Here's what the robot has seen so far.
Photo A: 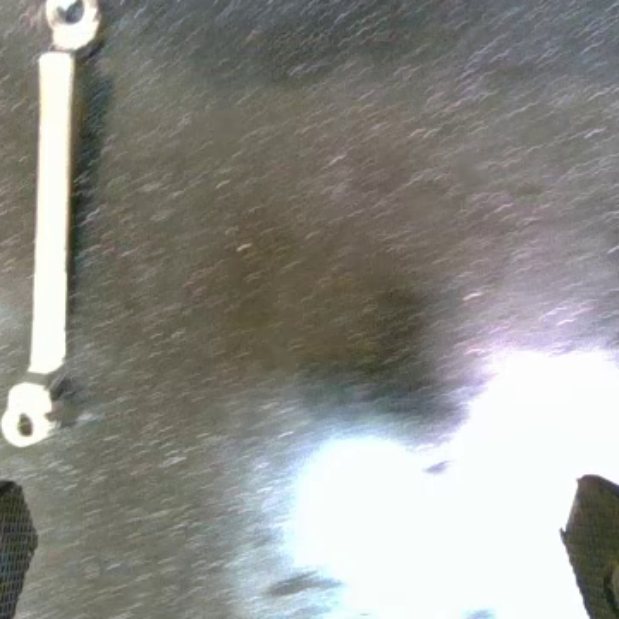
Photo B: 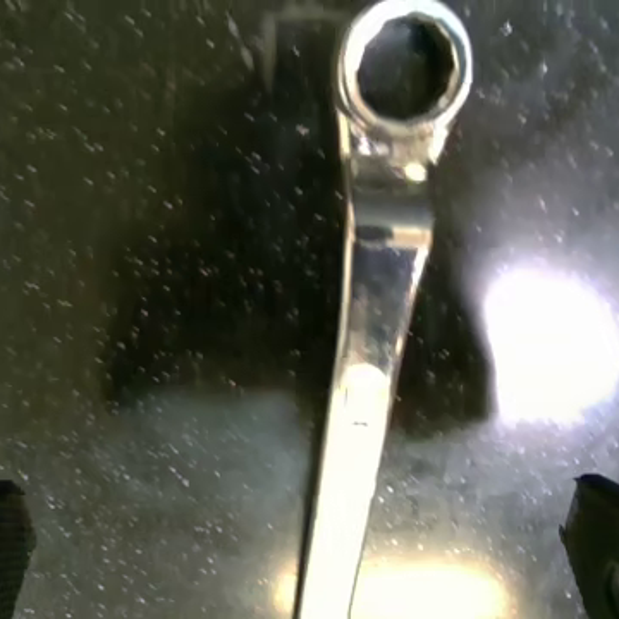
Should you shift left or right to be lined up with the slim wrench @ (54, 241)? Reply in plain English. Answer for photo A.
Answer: Left, no doubt.
